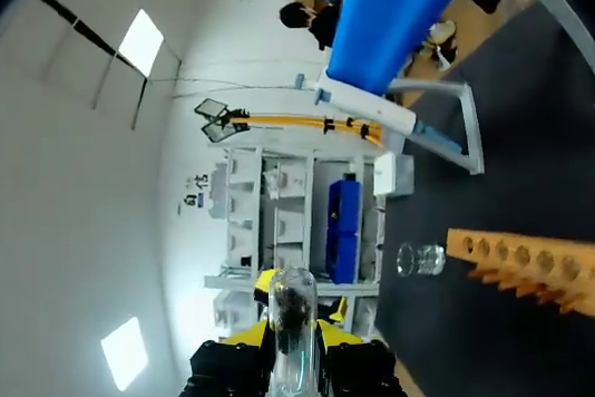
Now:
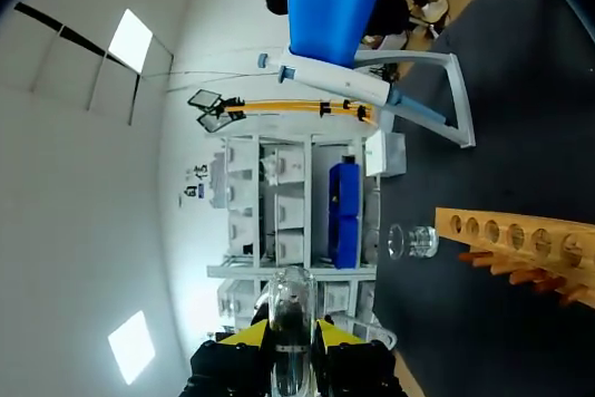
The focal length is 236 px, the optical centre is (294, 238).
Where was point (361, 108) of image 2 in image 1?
[365, 127]
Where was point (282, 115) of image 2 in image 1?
[285, 129]
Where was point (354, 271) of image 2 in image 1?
[352, 287]
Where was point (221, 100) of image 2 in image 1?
[226, 111]
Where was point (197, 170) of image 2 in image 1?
[198, 179]
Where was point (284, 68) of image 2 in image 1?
[321, 91]
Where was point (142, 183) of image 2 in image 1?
[142, 189]
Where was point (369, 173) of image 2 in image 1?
[376, 192]
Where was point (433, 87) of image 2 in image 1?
[446, 116]
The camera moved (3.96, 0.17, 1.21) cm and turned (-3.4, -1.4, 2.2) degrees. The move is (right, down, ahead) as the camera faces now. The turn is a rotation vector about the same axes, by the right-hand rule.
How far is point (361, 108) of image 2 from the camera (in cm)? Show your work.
Same point in image 1: (365, 127)
Lens distortion: too large to triangulate
Depth by eye ≈ 153.8 cm
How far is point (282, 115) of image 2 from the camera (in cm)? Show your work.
Same point in image 1: (285, 129)
Lens distortion: too large to triangulate
Depth by eye ≈ 218.0 cm
